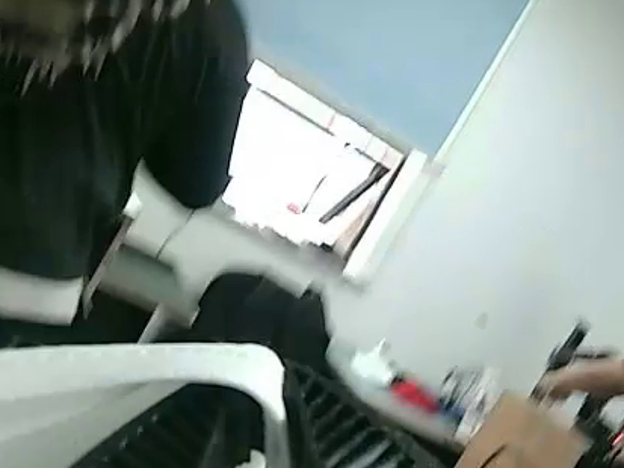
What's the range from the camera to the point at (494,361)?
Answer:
Approx. 2.61 meters.
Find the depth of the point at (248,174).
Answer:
Approx. 2.27 meters.
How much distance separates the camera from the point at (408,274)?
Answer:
Approx. 2.47 meters.
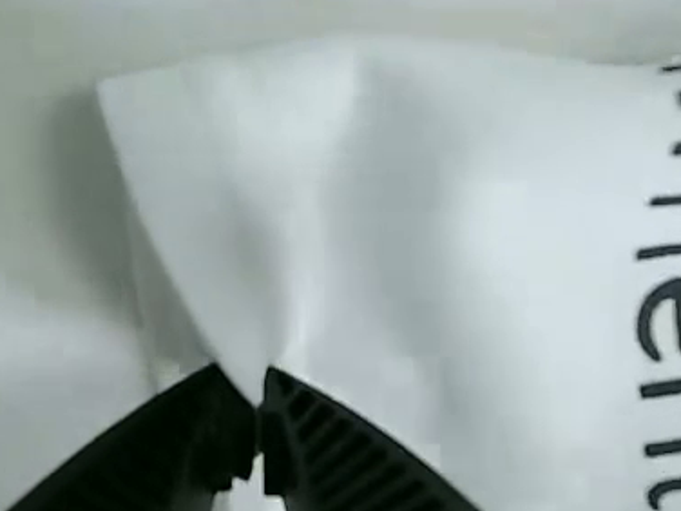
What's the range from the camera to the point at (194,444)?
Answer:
Approx. 0.11 meters.
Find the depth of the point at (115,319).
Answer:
Approx. 0.14 meters.
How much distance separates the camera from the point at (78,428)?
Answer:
Approx. 0.14 meters.
